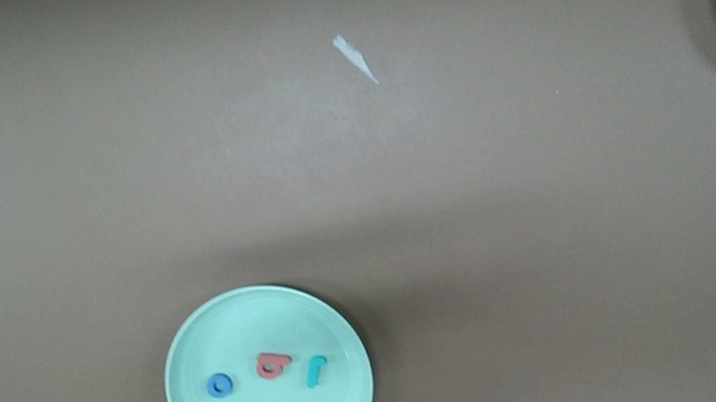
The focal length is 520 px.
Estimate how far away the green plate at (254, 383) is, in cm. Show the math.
Real span: about 19.8 cm
Endpoints: (166, 383), (372, 383)
Span in pixels = 372 - 166 = 206 px
Depth = focal length * real span / span in pixels = 520 * 19.8 / 206 = 50.0 cm
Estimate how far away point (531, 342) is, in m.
0.509
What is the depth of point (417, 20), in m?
0.458
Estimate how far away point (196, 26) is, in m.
0.464
